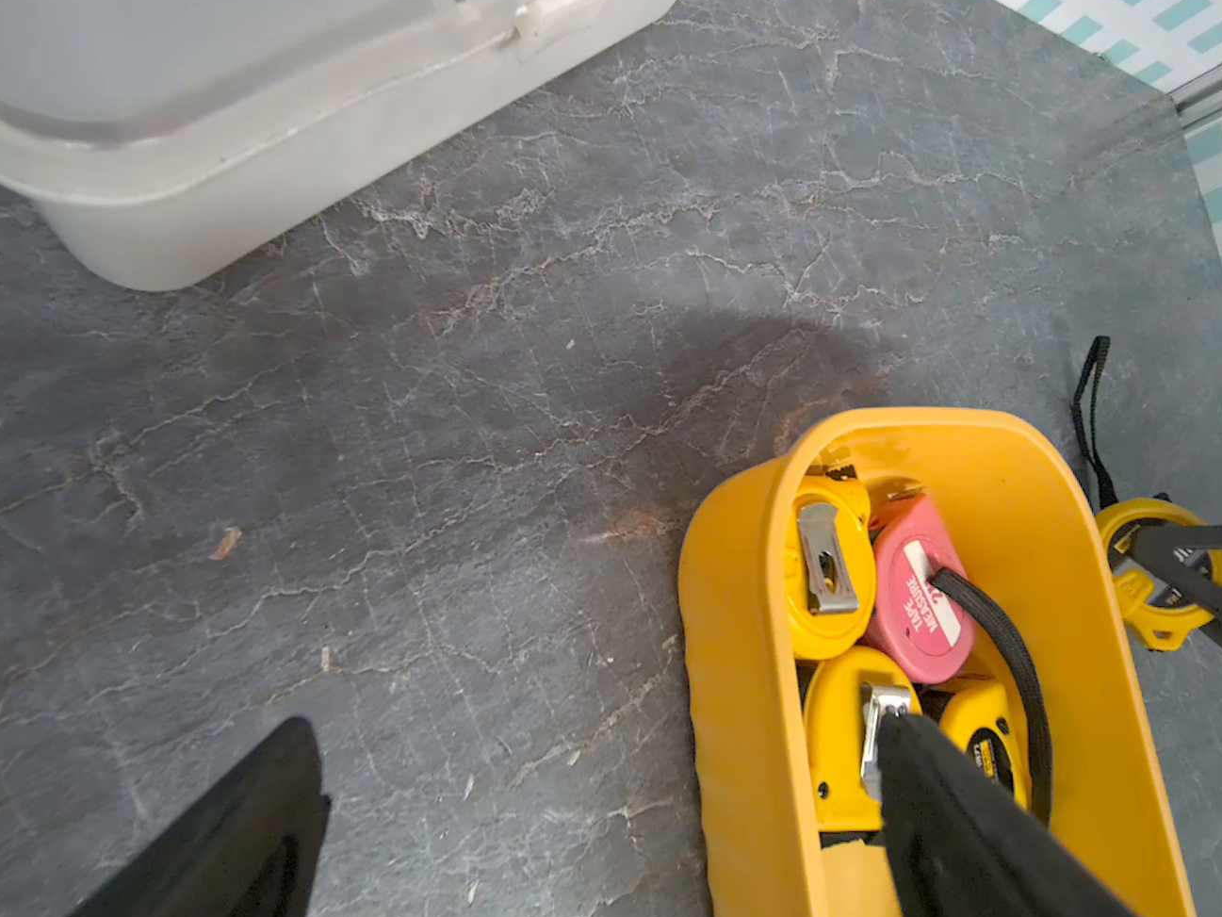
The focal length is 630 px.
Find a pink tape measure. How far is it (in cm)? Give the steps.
Pixel: (920, 627)
Endpoints: (914, 682), (931, 501)
Size in the image = sqrt((931 - 914)^2 + (682 - 501)^2) = 182 px
Physical size ≈ 6.8 cm
Distance = focal length * physical size / size in the image = 630 * 6.8 / 182 = 23.5 cm
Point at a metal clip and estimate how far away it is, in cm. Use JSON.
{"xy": [825, 568], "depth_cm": 21.9}
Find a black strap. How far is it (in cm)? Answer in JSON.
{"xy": [1102, 340], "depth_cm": 39.6}
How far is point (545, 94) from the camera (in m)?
0.25
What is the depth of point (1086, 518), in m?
0.23
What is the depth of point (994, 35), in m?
0.44
